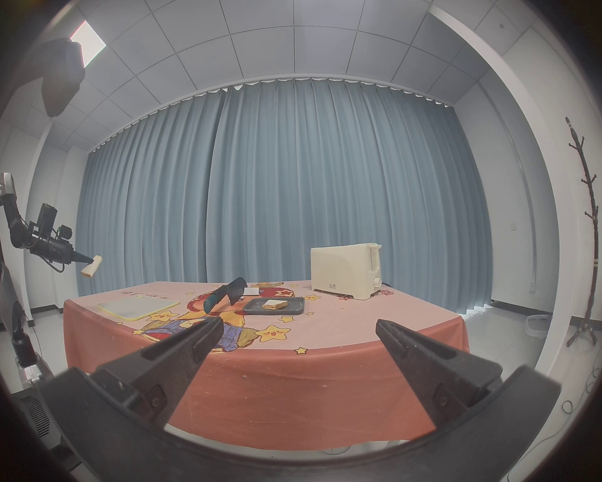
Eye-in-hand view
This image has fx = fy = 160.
**Question:** I'd like the distance from the camera to the spot at pixel 249,227.
**Answer:** 132 cm

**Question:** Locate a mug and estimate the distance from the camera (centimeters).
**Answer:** not in this picture

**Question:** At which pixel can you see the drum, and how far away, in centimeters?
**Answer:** not visible

**Question:** Could you check which is nearer to the camera, the spot at pixel 441,243 or the cream toaster?
**Answer:** the cream toaster

